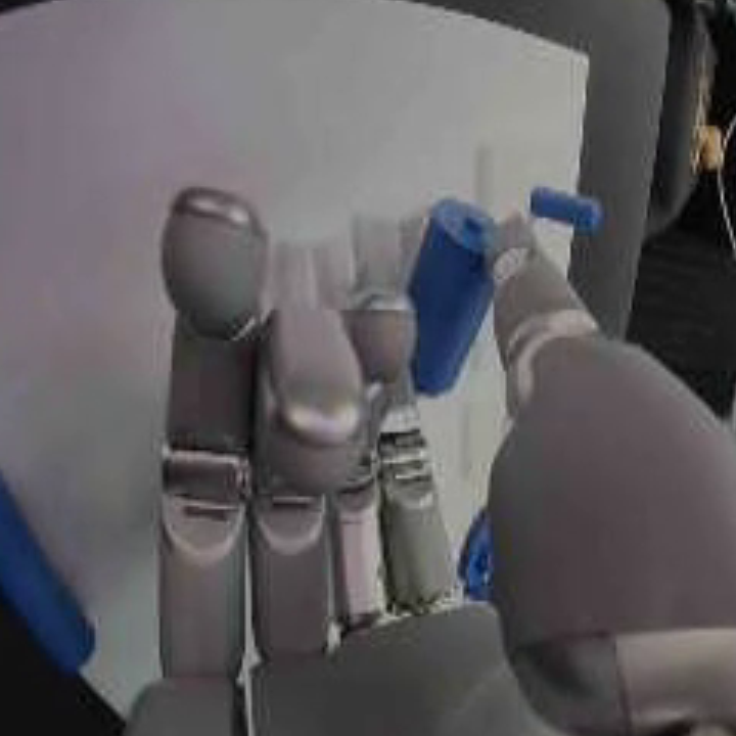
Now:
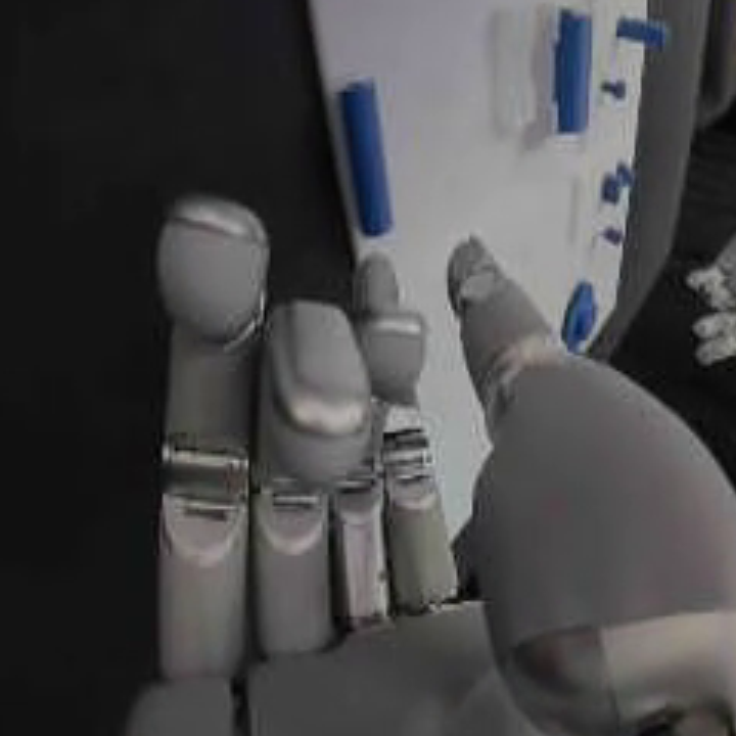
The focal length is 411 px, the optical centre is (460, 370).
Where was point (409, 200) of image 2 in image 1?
[150, 591]
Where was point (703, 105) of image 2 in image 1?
[653, 215]
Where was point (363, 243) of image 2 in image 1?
[88, 664]
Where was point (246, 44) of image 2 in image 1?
out of view
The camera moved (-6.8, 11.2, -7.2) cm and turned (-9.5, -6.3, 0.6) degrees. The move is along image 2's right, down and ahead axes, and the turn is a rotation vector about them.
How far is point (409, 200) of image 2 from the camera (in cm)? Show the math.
In image 1: (150, 591)
Lens distortion: too large to triangulate
Depth by eye ≈ 20.3 cm
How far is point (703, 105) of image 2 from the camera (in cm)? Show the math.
In image 1: (653, 215)
Lens distortion: too large to triangulate
Depth by eye ≈ 122.2 cm
